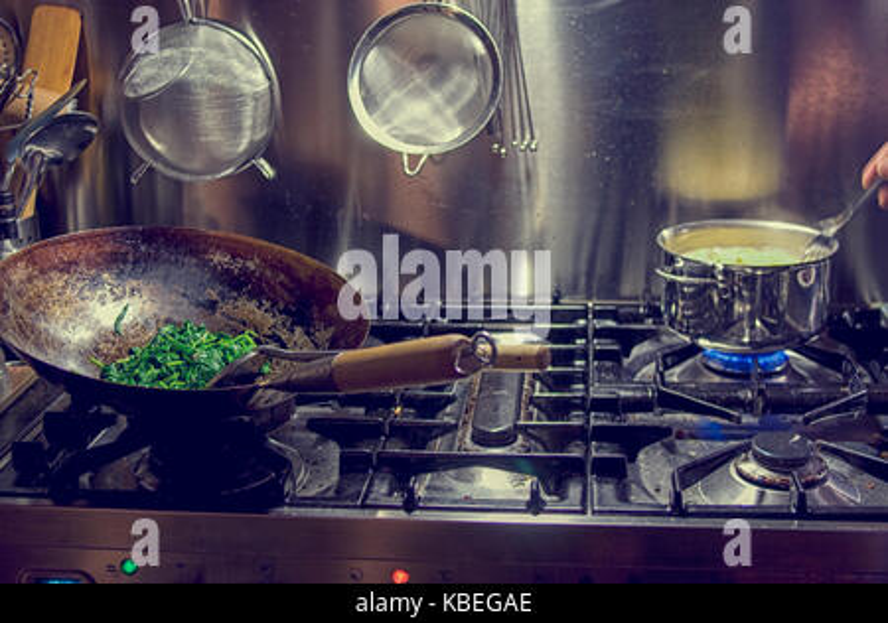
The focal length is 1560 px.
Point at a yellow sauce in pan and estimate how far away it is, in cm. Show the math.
Location: (744, 257)
Opposite edges: (683, 255), (800, 257)
Apparent size = √((800 - 683)² + (257 - 255)²) = 117 px
Real size ≈ 13.0 cm
Distance = focal length × real size / apparent size = 1560 × 13.0 / 117 = 173.3 cm
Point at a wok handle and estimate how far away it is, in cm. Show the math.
Location: (411, 365)
Opposite edges: (263, 383), (549, 349)
Apparent size = √((549 - 263)² + (383 - 349)²) = 288 px
Real size ≈ 25.7 cm
Distance = focal length × real size / apparent size = 1560 × 25.7 / 288 = 139.2 cm
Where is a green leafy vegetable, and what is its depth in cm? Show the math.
Location: (178, 357)
Opposite edges: (101, 375), (255, 342)
Apparent size = √((255 - 101)² + (375 - 342)²) = 157 px
Real size ≈ 15.9 cm
Distance = focal length × real size / apparent size = 1560 × 15.9 / 157 = 158.0 cm
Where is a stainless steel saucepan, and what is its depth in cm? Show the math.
Location: (744, 288)
Opposite edges: (658, 273), (829, 296)
Apparent size = √((829 - 658)² + (296 - 273)²) = 173 px
Real size ≈ 18.2 cm
Distance = focal length × real size / apparent size = 1560 × 18.2 / 173 = 164.1 cm
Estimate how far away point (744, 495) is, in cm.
149.5
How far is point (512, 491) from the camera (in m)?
1.503
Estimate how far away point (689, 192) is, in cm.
184.4
